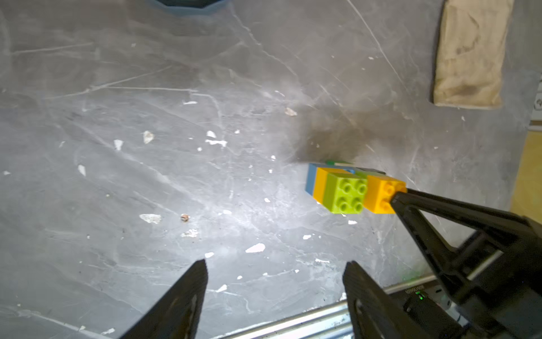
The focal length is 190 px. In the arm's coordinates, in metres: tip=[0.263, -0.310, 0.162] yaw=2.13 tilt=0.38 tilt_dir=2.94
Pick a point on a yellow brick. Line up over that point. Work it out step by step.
Yellow brick: pixel (382, 186)
Spot straight below the gripper: (239, 183)
Offset right in the picture ≈ 0.124 m
Offset up in the picture ≈ 0.016 m
Picture right, in the arm's axes = (cos(yaw), sin(yaw)) = (cos(2.13), sin(2.13)) = (-0.531, 0.848)
Picture up, in the arm's axes = (-sin(yaw), cos(yaw)) = (-0.848, -0.531)
Move = offset right × picture right + offset up × picture up = 0.124 × (-0.531, 0.848) + 0.016 × (-0.848, -0.531) = (-0.079, 0.097) m
New position = tip + move = (0.263, -0.310) + (-0.079, 0.097) = (0.184, -0.213) m
Length of the move = √((-0.079)² + 0.097²) = 0.125 m
Lined up already (within 0.02 m)? 0.125 ≥ 0.02, so no
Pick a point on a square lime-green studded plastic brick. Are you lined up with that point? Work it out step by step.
Square lime-green studded plastic brick: pixel (345, 186)
Spot straight below the gripper: (239, 183)
Offset right in the picture ≈ 0.092 m
Offset up in the picture ≈ 0.015 m
Picture right, in the arm's axes = (cos(yaw), sin(yaw)) = (cos(2.13), sin(2.13)) = (-0.531, 0.848)
Picture up, in the arm's axes = (-sin(yaw), cos(yaw)) = (-0.848, -0.531)
Move = offset right × picture right + offset up × picture up = 0.092 × (-0.531, 0.848) + 0.015 × (-0.848, -0.531) = (-0.062, 0.070) m
New position = tip + move = (0.263, -0.310) + (-0.062, 0.070) = (0.201, -0.240) m
Length of the move = √((-0.062)² + 0.070²) = 0.094 m
Lined up (within 0.02 m)? 0.094 ≥ 0.02, so no
